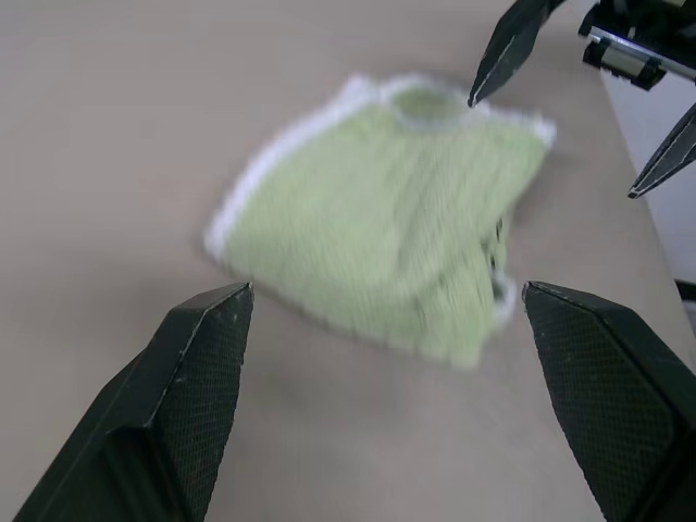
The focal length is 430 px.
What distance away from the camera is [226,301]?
0.087m

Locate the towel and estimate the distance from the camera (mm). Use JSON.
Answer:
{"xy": [396, 245], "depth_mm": 201}

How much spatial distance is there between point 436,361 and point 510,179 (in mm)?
122

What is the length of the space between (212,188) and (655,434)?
0.670ft

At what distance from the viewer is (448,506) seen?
0.141m

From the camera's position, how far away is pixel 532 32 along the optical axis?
0.625 feet

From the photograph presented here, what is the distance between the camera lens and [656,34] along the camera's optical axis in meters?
0.182

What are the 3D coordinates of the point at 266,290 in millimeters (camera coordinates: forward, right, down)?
(179, -34, 12)

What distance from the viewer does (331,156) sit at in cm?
23.0

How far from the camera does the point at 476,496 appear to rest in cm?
14.4

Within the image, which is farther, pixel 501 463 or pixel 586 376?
pixel 501 463

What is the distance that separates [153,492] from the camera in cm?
6.1

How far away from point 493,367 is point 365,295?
6.0cm

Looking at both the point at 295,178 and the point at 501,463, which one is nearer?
the point at 501,463

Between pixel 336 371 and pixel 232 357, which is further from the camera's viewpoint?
pixel 336 371

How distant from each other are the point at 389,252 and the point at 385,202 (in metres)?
0.029

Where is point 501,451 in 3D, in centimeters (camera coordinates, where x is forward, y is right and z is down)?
(15.4, 5.5, 6.9)

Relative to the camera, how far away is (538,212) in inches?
9.04
